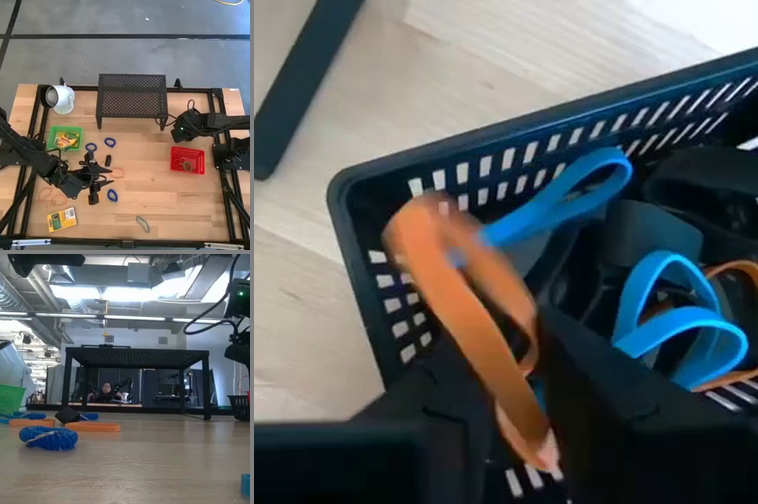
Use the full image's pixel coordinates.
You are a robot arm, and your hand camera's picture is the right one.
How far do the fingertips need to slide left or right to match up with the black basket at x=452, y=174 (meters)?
left: 0.017 m
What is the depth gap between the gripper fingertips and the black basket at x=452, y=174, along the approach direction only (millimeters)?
31 mm
